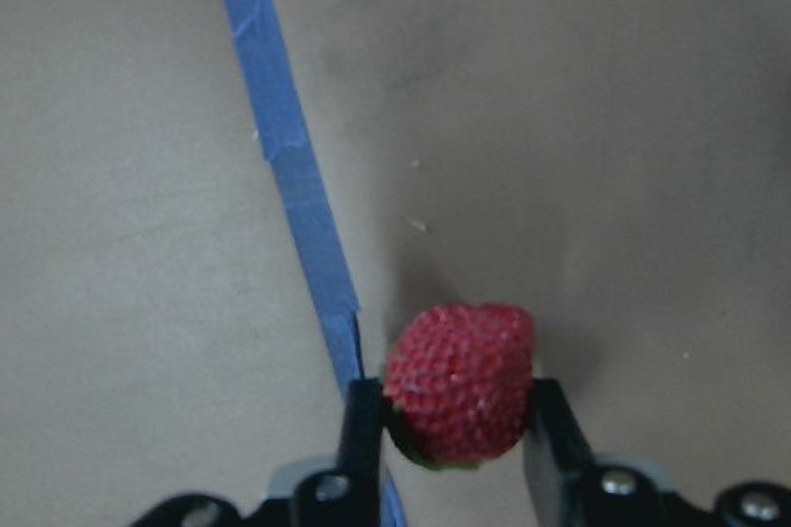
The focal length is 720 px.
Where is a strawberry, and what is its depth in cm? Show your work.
Pixel: (456, 384)
Edge pixels: (458, 303), (458, 467)
Size in the image = 467 - 303 = 164 px
Real size ~ 3.1 cm
Distance = focal length * real size / size in the image = 720 * 3.1 / 164 = 13.6 cm
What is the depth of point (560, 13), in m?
0.144
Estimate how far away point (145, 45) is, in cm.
15.2
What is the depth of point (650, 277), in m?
0.157
